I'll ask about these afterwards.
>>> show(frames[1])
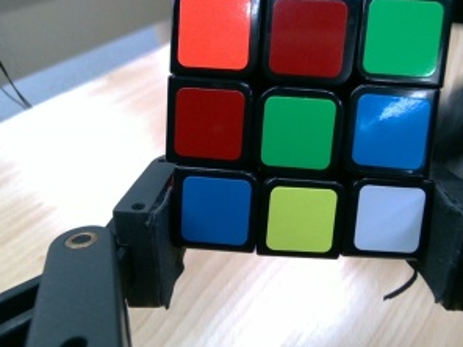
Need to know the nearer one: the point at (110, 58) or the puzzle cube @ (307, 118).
The puzzle cube @ (307, 118).
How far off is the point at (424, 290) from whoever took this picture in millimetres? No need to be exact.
Around 181 mm.
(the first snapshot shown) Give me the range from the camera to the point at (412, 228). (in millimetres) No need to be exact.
Around 81 mm.
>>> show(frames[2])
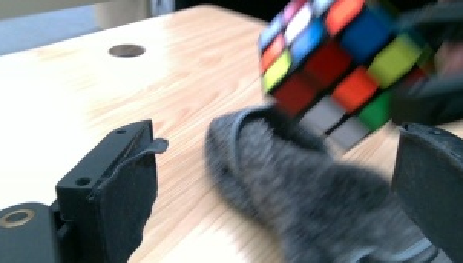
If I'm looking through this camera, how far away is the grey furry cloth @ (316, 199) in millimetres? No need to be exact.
Around 219 mm.
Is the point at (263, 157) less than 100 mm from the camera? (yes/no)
No.
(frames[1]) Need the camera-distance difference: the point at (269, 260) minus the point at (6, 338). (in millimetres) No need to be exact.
Around 150 mm.
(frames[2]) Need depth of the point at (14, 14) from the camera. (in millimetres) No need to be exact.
Around 1395 mm.
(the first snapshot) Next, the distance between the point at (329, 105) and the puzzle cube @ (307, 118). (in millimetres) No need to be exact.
Around 6 mm.
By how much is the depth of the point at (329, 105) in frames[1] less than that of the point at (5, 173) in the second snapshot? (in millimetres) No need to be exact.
185 mm.
